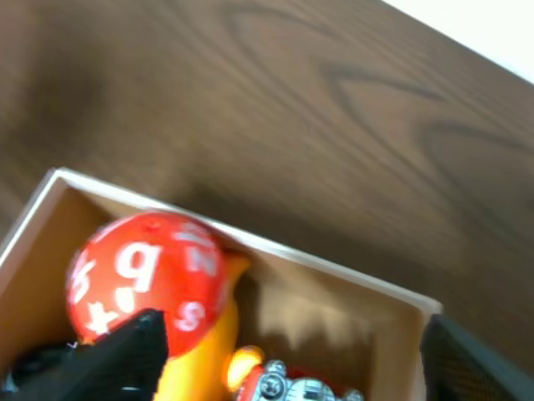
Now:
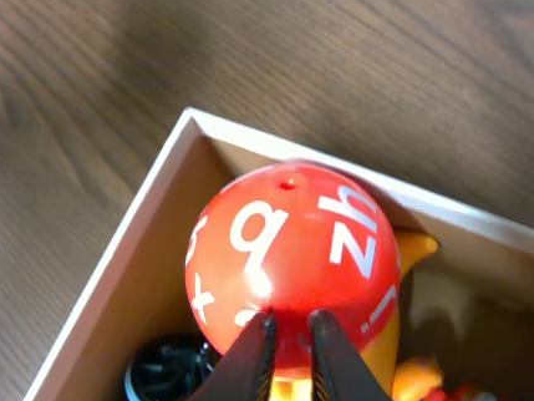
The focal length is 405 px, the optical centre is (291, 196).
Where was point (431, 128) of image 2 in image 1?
[280, 164]
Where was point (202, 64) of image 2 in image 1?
[100, 109]
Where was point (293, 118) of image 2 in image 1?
[173, 155]
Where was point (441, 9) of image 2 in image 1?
[294, 73]
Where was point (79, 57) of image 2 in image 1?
out of view
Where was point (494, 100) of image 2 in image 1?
[329, 143]
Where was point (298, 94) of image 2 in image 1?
[178, 136]
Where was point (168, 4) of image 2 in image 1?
[73, 58]
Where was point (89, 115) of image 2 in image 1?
out of view
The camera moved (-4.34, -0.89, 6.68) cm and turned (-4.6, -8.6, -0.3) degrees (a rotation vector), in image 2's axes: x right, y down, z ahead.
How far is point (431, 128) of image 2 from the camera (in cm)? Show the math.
Same point in image 1: (280, 164)
Lens distortion: small
Corrected for the turn = (280, 164) rotated by (4.6, 8.6, 0.3) degrees = (342, 131)
Parallax in x = 342 − 431 = -89 px
Pixels from centre = 342 − 291 = 51 px
Depth = (focal length × move right − pixels from centre × move ahead) / parallax = (405 × (-4.34) − 51 × 6.68) / (-89) = (-1757.7 − 340.68) / (-89) = -2098.38 / (-89) = 23.6 cm
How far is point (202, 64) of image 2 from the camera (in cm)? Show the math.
Same point in image 1: (100, 109)
Lens distortion: small
Corrected for the turn = (100, 109) rotated by (4.6, 8.6, 0.3) degrees = (167, 79)
Parallax in x = 167 − 202 = -35 px
Pixels from centre = 167 − 291 = -124 px
Depth = (focal length × move right − pixels from centre × move ahead) / parallax = (405 × (-4.34) − (-124) × 6.68) / (-35) = (-1757.7 − (-828.32)) / (-35) = -929.38 / (-35) = 26.6 cm
